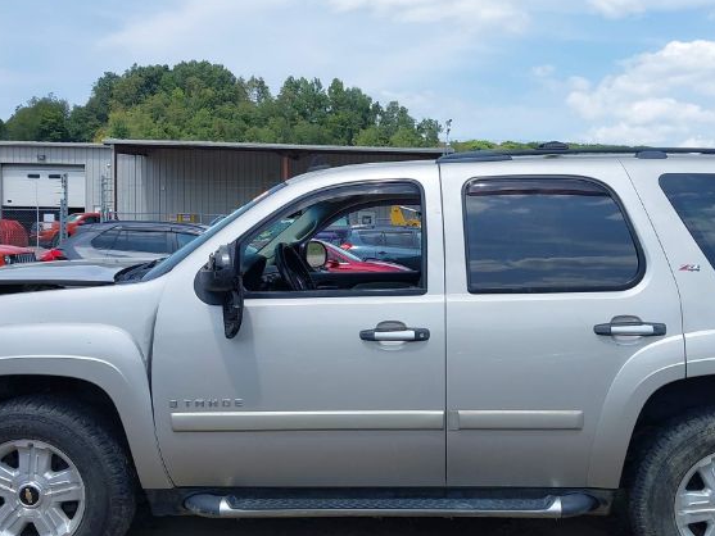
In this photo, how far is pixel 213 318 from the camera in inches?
164

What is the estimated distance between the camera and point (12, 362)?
4.20 m

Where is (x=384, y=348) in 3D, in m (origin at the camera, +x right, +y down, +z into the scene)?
(0.12, 0.36, 4.06)

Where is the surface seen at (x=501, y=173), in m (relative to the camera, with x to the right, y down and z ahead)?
(0.67, -0.44, 4.29)

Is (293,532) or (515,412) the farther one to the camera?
(293,532)

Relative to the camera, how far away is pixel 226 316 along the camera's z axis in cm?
408

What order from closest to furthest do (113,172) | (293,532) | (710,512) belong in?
(710,512), (293,532), (113,172)

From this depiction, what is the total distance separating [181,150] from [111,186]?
372cm

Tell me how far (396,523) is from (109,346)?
192cm

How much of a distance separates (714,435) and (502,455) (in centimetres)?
95

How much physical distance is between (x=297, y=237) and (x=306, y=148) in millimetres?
30753

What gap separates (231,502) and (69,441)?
0.77 m

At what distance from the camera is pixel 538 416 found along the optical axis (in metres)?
4.01

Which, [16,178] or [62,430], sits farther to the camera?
[16,178]

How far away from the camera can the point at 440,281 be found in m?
4.12

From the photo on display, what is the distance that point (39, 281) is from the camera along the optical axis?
445cm

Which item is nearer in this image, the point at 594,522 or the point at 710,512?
the point at 710,512

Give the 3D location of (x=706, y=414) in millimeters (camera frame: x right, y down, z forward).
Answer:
(1589, 668, 4064)

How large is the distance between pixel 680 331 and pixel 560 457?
0.78 metres

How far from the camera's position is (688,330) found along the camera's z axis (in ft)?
13.0

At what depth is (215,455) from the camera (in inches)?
165

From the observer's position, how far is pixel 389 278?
4.95 m

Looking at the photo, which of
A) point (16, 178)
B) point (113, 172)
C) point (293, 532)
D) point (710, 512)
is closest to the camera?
point (710, 512)
